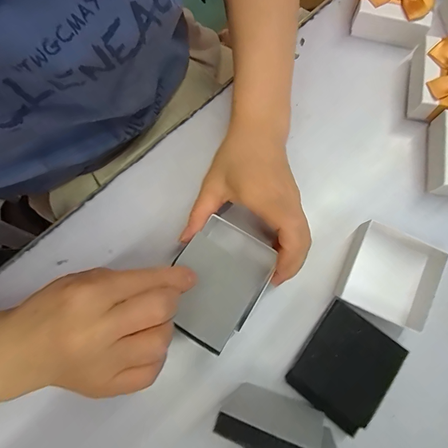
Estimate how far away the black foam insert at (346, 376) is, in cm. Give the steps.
Edges: (376, 327), (316, 409)
Real size ≈ 7.9 cm
Apparent size = √((376 - 316)² + (409 - 327)²) = 102 px
Focal length ≈ 330 px
Distance = focal length × real size / apparent size = 330 × 7.9 / 102 = 25.6 cm
